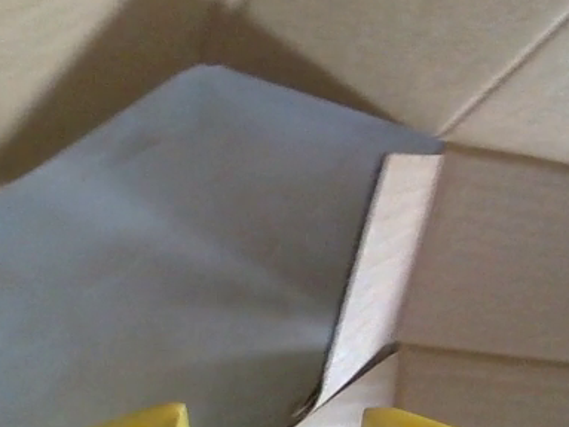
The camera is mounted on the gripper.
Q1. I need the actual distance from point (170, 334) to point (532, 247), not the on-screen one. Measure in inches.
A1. Looks like 3.6 inches.

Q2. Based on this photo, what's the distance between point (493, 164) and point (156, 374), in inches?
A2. My estimate is 3.7 inches.

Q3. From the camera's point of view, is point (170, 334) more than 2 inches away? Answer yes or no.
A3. Yes

